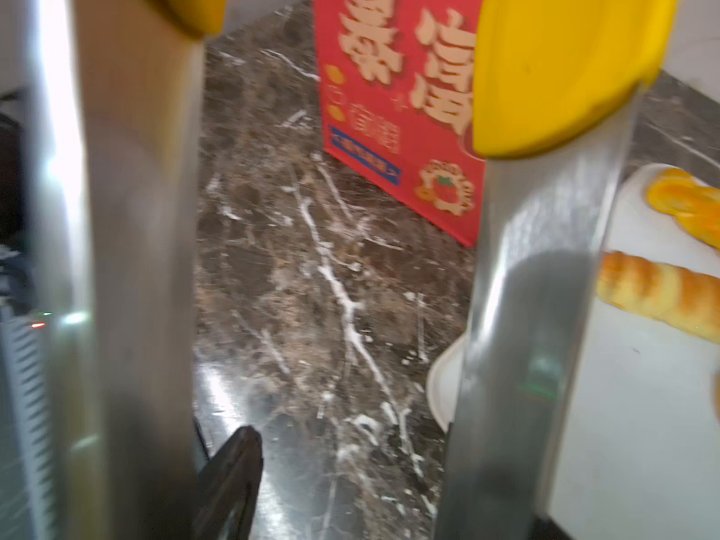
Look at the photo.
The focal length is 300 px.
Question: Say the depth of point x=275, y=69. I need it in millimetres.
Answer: 444 mm, roughly.

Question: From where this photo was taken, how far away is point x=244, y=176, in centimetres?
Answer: I'd say 36 cm.

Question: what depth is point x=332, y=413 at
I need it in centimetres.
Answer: It's 26 cm away.

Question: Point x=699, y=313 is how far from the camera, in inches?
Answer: Roughly 10 in.

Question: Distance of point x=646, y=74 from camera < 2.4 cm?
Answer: no

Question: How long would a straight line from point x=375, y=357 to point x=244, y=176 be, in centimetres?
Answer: Estimated: 25 cm.

